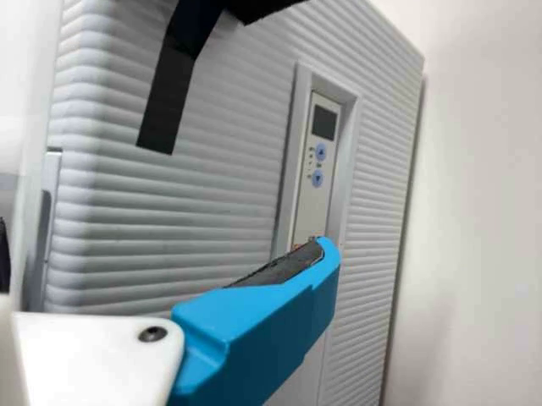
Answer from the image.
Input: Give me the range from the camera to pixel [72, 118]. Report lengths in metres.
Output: 0.163 metres from the camera.
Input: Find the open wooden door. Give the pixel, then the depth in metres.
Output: I can't tell, because I don't see any open wooden door.
